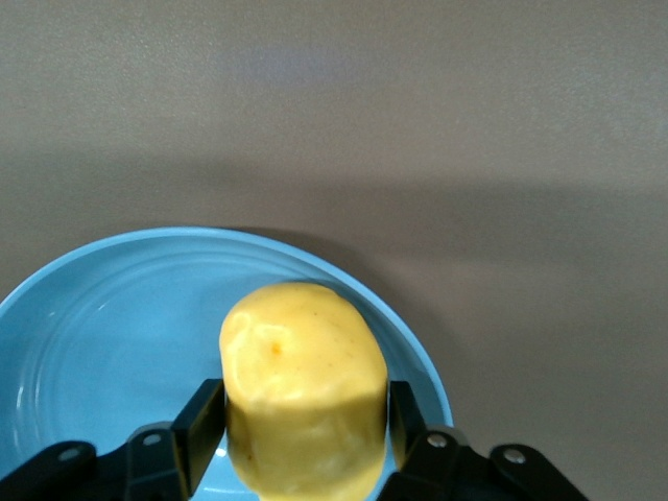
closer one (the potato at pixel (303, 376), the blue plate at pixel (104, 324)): the potato
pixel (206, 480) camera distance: 18.9 cm
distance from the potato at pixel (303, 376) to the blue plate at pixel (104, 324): 9.5 cm
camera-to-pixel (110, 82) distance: 15.1 cm
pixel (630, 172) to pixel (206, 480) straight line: 22.7 cm
